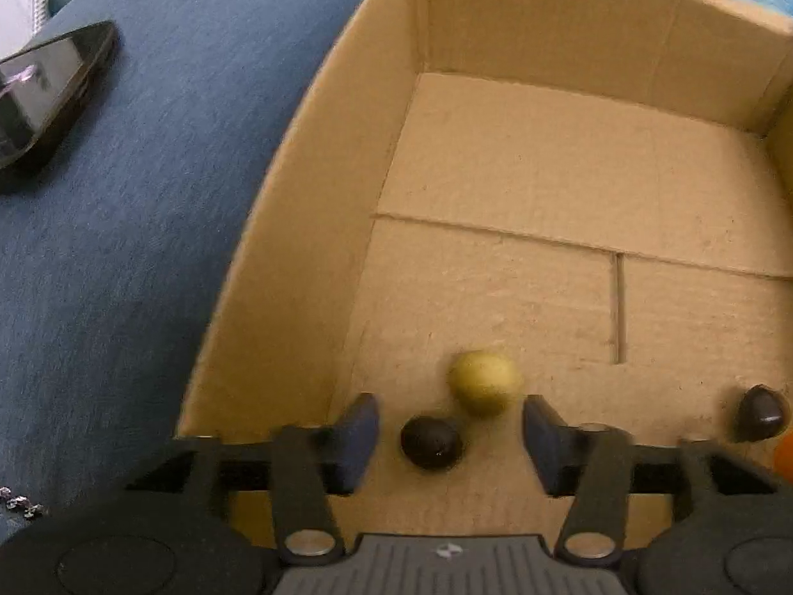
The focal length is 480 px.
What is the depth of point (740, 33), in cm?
22.8
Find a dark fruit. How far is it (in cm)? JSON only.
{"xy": [762, 414], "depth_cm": 18.2}
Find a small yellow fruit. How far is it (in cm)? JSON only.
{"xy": [485, 382], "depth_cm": 19.2}
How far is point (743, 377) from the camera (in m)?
0.214
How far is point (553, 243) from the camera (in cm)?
25.0
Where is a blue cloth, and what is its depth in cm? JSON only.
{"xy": [87, 279], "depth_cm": 11.8}
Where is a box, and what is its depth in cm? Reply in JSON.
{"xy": [631, 183], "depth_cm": 27.0}
